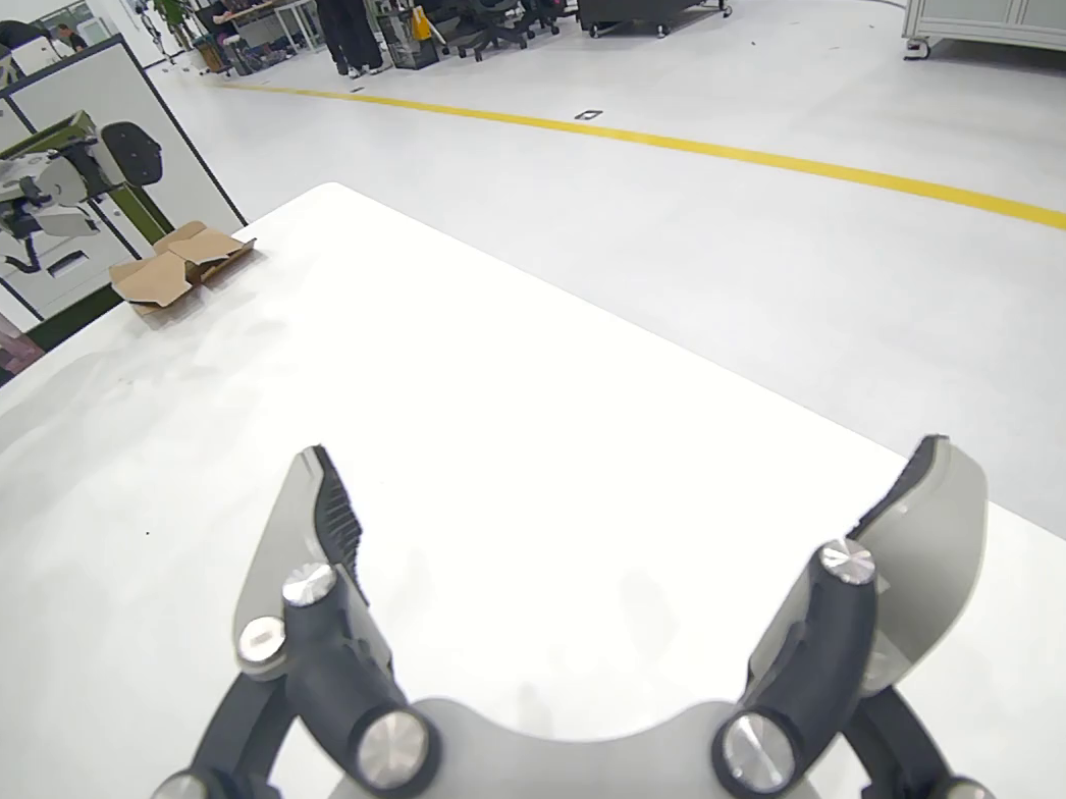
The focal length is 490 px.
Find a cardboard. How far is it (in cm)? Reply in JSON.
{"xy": [191, 255], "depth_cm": 56.9}
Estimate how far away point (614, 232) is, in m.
1.696
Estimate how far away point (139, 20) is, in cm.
439.6
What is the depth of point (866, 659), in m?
0.069
